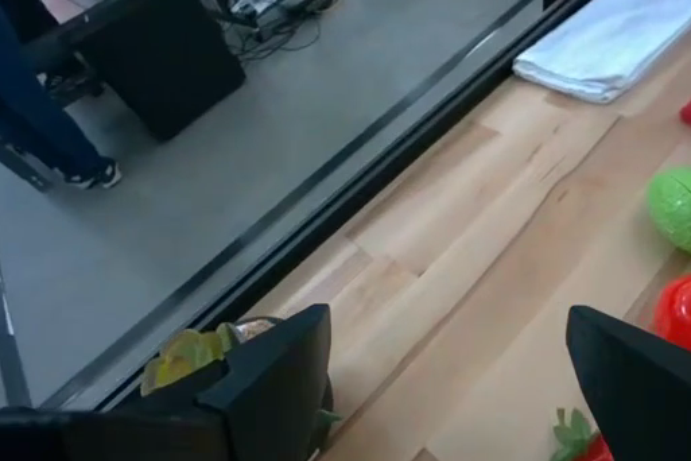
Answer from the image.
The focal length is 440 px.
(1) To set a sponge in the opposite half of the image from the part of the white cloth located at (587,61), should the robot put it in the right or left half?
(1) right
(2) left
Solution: (2) left
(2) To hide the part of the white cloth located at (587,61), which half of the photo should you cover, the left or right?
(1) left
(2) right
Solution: (2) right
